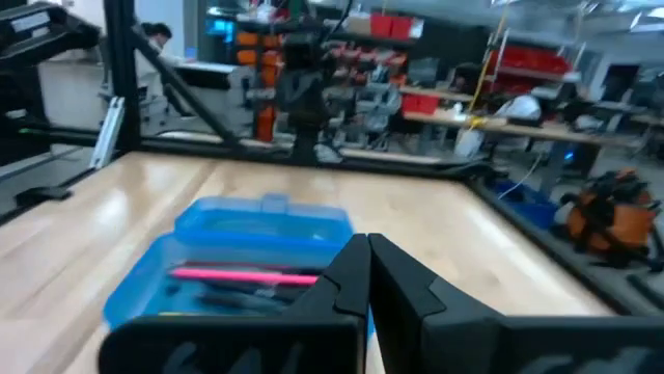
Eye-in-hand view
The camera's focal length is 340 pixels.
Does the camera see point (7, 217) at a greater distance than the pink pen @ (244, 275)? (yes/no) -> Yes.
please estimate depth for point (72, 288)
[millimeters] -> 318 mm.
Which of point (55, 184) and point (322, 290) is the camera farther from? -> Point (55, 184).
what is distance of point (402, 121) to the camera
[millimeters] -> 2330 mm.
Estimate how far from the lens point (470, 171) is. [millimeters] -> 765 mm.
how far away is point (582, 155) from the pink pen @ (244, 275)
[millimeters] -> 4090 mm.
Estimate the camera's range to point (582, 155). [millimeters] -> 3426 mm.
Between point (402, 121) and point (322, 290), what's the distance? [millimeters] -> 2364 mm.
